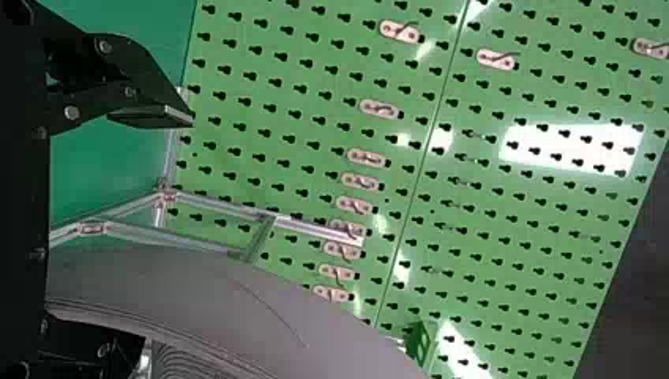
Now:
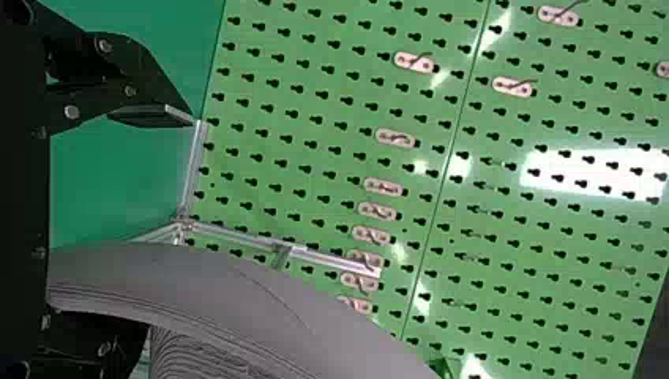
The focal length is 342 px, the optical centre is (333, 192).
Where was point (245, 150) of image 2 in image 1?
[227, 119]
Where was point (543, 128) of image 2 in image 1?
[523, 102]
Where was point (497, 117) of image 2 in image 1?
[480, 90]
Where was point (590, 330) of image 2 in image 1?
[556, 294]
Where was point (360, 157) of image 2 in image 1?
[344, 127]
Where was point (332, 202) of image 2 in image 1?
[316, 173]
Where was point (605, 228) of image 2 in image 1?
[575, 199]
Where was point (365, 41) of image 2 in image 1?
[351, 9]
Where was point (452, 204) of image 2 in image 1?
[433, 175]
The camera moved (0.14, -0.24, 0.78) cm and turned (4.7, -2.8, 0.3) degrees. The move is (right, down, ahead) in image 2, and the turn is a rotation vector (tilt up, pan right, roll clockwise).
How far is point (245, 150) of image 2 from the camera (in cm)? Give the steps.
In image 1: (227, 119)
Lens distortion: small
With the camera's turn undone = (227, 119) rotated by (-4.7, 2.8, -0.3) degrees = (246, 149)
Disparity in x = 246 - 245 = 1 px, too small to triangulate
Depth ≈ 71.2 cm
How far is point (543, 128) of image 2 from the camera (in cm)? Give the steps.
In image 1: (523, 102)
Lens distortion: small
With the camera's turn undone = (523, 102) rotated by (-4.7, 2.8, -0.3) degrees = (541, 128)
Disparity in x = 541 - 543 = -2 px, too small to triangulate
Depth ≈ 70.1 cm
